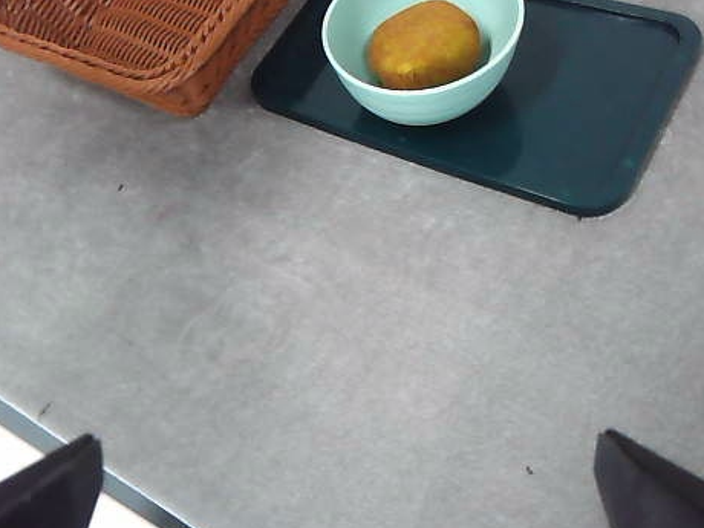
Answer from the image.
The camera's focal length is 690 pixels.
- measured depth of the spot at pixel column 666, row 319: 360 mm
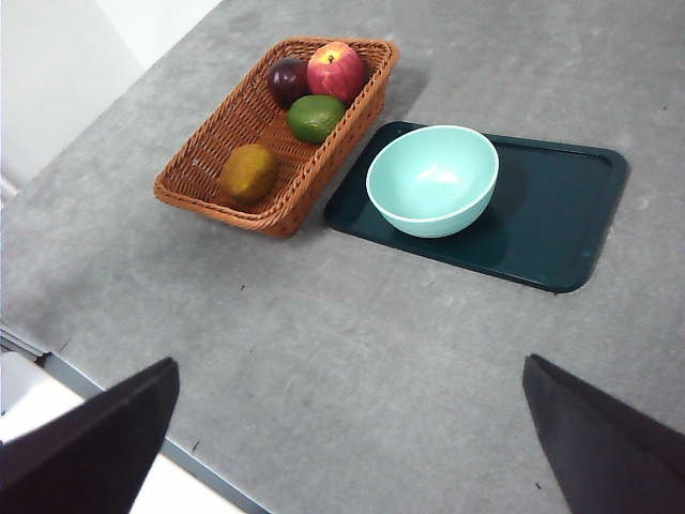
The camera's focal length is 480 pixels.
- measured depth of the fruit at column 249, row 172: 531 mm
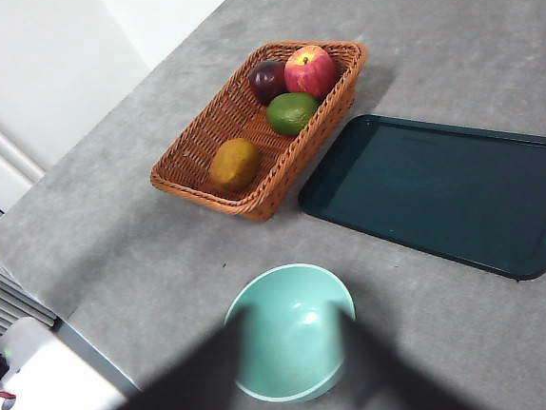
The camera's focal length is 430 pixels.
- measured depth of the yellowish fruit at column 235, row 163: 534 mm
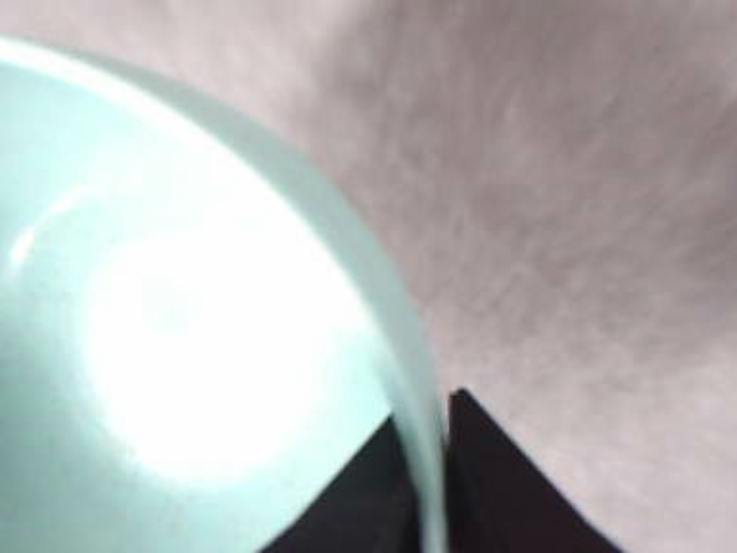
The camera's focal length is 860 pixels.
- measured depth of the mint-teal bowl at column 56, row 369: 168 mm
